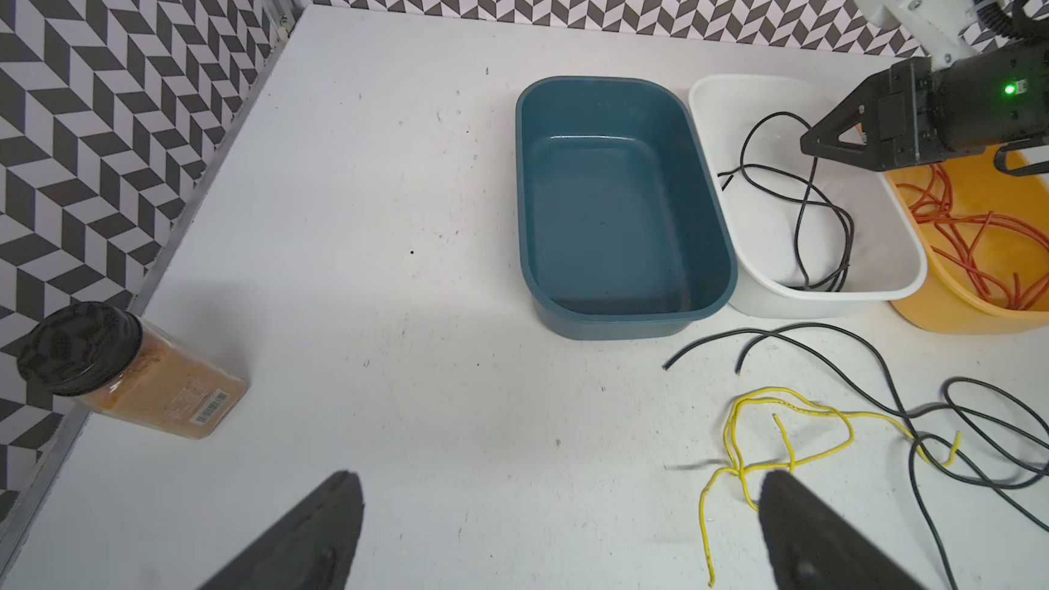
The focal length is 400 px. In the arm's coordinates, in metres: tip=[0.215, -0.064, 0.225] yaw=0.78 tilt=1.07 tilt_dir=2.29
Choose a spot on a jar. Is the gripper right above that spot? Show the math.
Jar: at (132, 367)
Going straight down, the gripper lands at: (506, 533)
Gap right in the picture ≈ -0.208 m
Gap up in the picture ≈ 0.069 m
Picture right, in the arm's axes = (cos(yaw), sin(yaw)) = (cos(0.78), sin(0.78)) = (0.711, 0.703)
Picture up, in the arm's axes = (-sin(yaw), cos(yaw)) = (-0.703, 0.711)
Move = gap right * picture right + gap up * picture up = -0.208 * (0.711, 0.703) + 0.069 * (-0.703, 0.711) = (-0.196, -0.097) m
Goal = tip + move = (0.215, -0.064) + (-0.196, -0.097) = (0.019, -0.161) m
Length of the move = sqrt((-0.196)^2 + (-0.097)^2) = 0.219 m
Lined up (within 0.02 m)? 0.219 >= 0.02, so no
